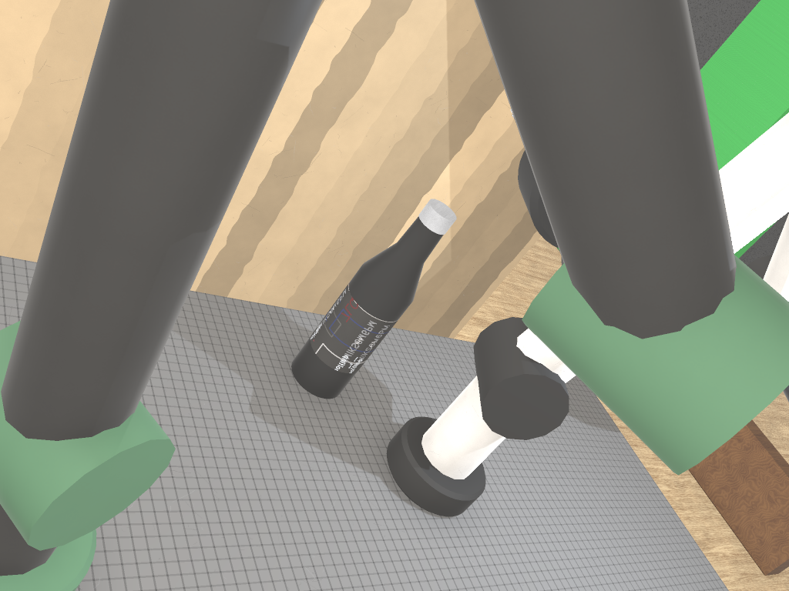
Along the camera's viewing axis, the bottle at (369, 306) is 738mm out.
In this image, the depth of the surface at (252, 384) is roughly 755mm.
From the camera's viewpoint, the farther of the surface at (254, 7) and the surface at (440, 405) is the surface at (440, 405).
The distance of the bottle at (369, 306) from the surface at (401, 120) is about 379mm.
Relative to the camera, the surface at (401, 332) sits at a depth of 981mm.
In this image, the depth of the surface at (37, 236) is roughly 948mm.
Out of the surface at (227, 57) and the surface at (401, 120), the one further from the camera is the surface at (401, 120).
